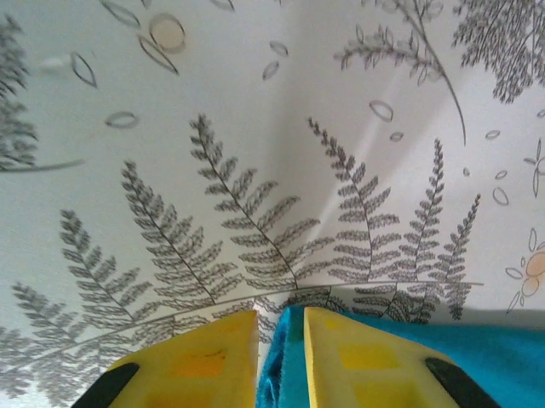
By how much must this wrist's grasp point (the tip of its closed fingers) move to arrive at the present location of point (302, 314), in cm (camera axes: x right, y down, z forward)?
(0.7, -0.1, 0.7)

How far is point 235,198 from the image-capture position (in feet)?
0.287

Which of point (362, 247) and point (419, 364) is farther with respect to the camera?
point (362, 247)

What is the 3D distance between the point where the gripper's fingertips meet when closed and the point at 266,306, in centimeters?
0.8

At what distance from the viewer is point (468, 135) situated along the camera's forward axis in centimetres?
10.5

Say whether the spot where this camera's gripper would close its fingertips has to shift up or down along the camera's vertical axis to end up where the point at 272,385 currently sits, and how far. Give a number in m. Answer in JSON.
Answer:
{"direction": "down", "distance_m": 0.022}

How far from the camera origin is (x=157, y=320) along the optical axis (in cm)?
9.0

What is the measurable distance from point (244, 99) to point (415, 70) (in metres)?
0.050

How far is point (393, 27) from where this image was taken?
0.088 metres

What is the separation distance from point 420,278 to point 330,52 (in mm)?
80

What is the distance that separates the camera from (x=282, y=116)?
8.5 cm

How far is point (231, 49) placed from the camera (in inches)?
3.06

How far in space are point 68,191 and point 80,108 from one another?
1.9 cm

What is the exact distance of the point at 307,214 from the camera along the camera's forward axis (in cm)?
9.5

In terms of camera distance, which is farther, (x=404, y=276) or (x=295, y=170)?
(x=404, y=276)

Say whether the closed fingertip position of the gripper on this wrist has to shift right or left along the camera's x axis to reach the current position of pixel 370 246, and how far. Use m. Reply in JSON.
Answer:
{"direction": "right", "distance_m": 0.028}

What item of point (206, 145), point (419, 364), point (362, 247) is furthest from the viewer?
point (362, 247)

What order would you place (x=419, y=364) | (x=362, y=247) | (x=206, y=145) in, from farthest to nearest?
(x=362, y=247), (x=206, y=145), (x=419, y=364)

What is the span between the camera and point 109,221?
0.261 ft

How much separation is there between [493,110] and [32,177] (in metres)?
0.130

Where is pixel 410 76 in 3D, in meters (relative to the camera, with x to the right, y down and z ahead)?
(0.038, -0.036, 0.093)

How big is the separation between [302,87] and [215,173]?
31mm

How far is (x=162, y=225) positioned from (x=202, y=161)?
1.9 cm

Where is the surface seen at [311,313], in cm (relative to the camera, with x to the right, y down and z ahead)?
(0.9, 2.8, 8.6)

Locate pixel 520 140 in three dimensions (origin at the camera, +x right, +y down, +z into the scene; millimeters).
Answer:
(84, -22, 112)

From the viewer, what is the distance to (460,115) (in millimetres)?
102

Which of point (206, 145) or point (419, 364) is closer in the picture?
point (419, 364)
